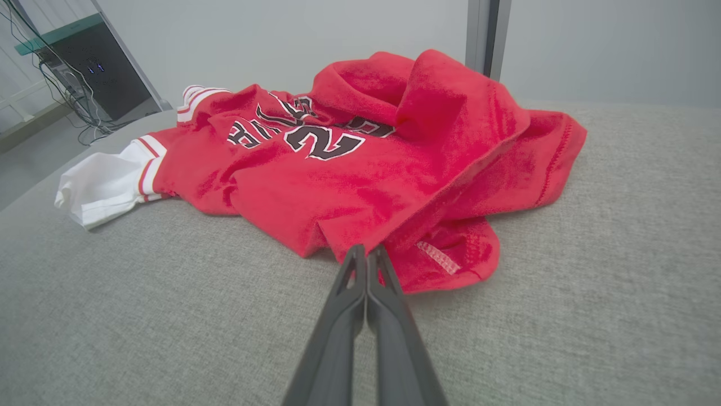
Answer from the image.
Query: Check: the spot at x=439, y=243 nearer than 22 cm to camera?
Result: Yep.
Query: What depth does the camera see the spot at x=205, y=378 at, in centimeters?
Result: Depth: 12.5 cm.
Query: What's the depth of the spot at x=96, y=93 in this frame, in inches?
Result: The depth is 58.9 in.
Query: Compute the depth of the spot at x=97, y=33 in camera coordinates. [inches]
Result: About 57.4 in.
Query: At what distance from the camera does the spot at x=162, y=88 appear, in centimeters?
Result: About 85.3 cm.
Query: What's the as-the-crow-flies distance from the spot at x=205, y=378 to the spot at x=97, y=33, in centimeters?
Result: ~223.9 cm
